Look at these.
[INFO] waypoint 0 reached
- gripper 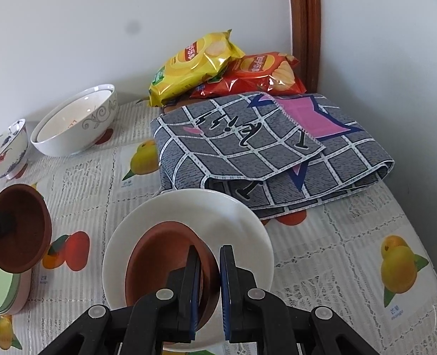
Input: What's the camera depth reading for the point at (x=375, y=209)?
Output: ~20 cm
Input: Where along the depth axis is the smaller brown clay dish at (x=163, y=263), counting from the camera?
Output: ~12 cm
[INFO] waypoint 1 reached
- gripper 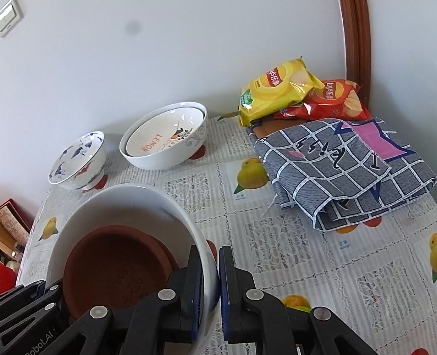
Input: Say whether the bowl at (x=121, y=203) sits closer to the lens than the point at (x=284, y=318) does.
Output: no
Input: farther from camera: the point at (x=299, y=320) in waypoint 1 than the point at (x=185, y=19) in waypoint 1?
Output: no
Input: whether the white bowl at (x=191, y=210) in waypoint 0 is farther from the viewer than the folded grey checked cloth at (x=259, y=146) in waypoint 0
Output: no
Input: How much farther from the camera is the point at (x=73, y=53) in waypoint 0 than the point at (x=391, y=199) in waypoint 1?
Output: 11 cm
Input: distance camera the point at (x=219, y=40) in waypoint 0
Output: ~31 cm
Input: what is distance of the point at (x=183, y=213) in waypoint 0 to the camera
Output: ~18 cm
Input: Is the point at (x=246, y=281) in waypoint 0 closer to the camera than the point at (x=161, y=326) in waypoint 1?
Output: no
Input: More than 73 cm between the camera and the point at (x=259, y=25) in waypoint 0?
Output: no
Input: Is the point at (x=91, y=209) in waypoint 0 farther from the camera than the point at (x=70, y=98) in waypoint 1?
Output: no
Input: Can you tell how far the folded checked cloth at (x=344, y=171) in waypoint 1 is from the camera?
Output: ~29 cm
